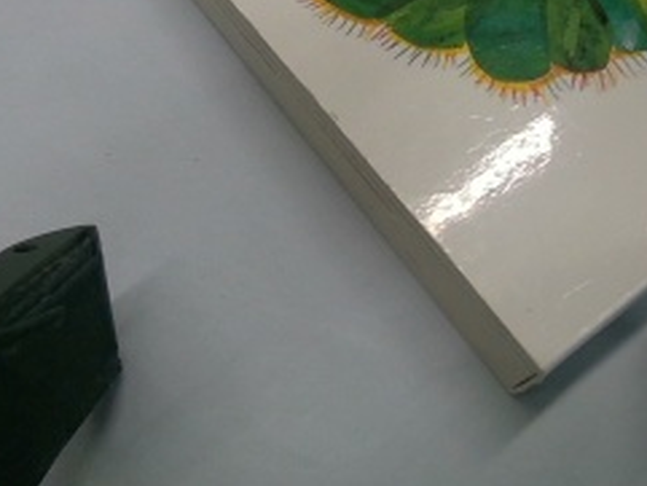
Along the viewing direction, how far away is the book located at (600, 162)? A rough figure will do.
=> It's roughly 91 mm from the lens.
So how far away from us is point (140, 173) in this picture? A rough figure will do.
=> Estimated at 111 mm.
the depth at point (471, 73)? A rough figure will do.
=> Approximately 100 mm.
